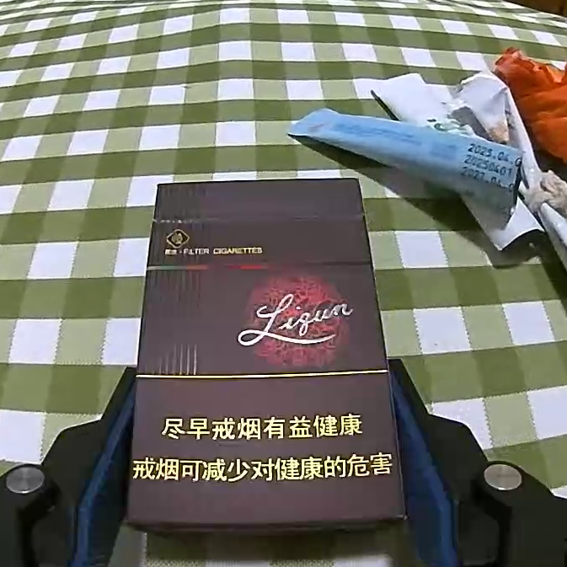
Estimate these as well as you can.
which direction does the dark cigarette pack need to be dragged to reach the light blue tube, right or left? right
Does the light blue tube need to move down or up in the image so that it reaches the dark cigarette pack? down
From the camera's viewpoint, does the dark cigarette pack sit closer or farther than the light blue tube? closer
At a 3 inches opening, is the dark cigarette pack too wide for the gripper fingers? no
